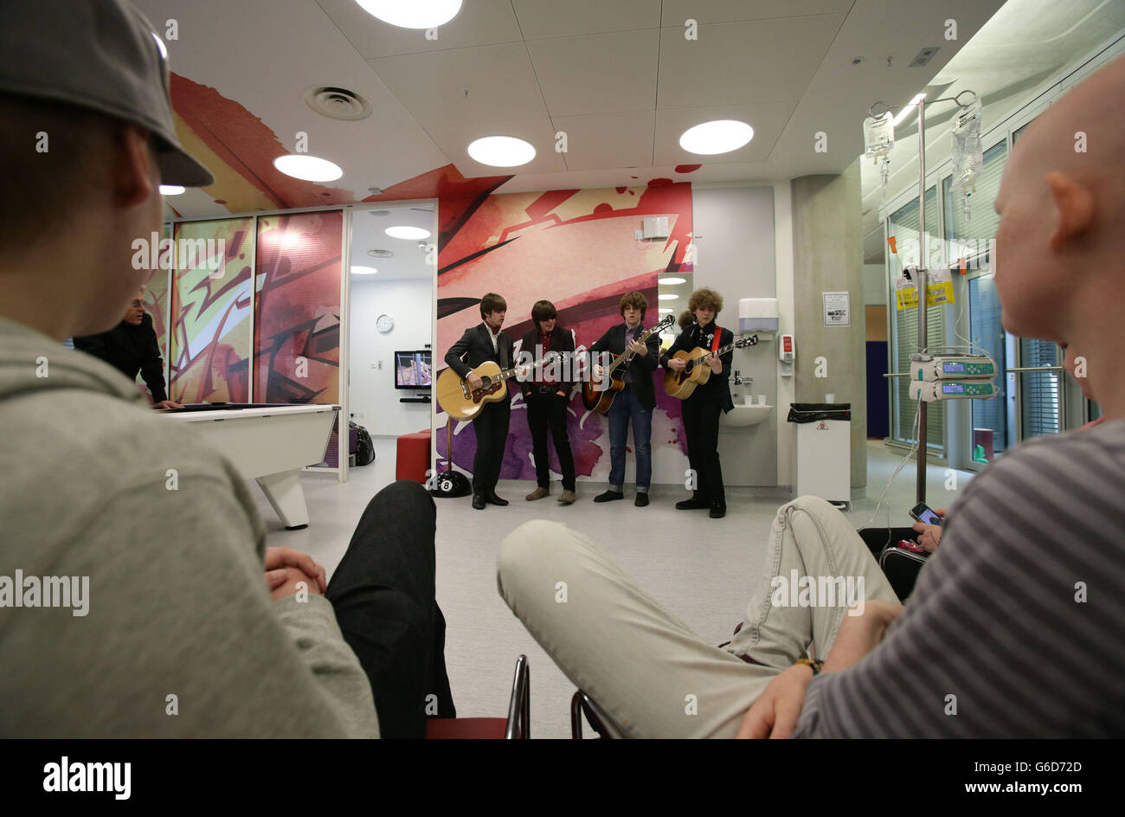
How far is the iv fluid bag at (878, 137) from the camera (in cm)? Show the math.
Edge pixels: (874, 114), (876, 163)
Physical span ≈ 30.8 cm
Apparent span = sqrt((876 - 874)^2 + (163 - 114)^2) = 49 px
Focal length ≈ 480 px
Distance = focal length * physical span / apparent span = 480 * 30.8 / 49 = 301.7 cm
